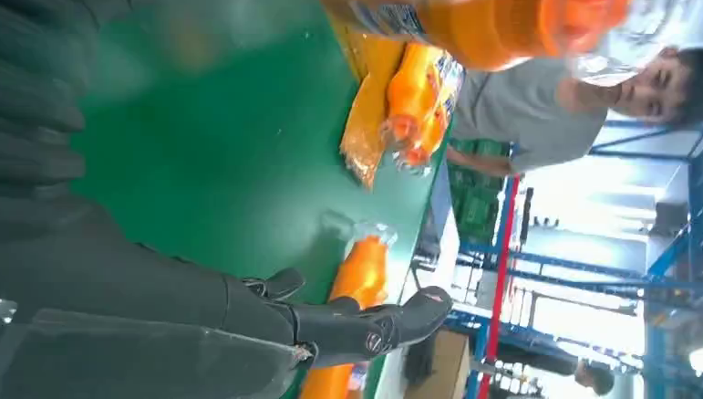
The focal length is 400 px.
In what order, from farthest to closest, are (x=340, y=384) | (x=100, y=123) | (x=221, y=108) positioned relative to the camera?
(x=340, y=384) → (x=221, y=108) → (x=100, y=123)

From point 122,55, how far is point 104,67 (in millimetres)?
14

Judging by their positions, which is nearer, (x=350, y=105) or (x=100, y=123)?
(x=100, y=123)

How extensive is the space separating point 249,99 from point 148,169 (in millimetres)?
114

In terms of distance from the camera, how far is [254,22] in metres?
0.331

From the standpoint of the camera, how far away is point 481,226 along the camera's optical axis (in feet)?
8.388

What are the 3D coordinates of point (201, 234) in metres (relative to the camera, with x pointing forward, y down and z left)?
(0.310, 0.027, 0.118)

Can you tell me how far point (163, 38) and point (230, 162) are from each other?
0.107m

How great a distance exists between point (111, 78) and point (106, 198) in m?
0.071

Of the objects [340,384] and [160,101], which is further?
[340,384]

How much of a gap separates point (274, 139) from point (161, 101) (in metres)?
0.131

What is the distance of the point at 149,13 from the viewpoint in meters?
0.244

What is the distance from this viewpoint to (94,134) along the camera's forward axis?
22.2 cm

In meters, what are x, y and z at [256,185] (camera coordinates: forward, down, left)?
(0.365, -0.013, 0.088)

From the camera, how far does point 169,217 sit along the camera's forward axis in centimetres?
27.8

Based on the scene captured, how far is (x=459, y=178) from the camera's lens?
2737 millimetres

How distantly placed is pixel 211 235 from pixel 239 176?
0.055 m

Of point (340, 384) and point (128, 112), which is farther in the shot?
point (340, 384)

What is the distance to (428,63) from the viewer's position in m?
0.559

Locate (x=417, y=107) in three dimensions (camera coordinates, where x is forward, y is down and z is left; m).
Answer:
(0.555, -0.130, -0.093)

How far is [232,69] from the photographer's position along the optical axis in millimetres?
316

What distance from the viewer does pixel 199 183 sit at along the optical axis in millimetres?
300

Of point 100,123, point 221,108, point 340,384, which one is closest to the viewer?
point 100,123
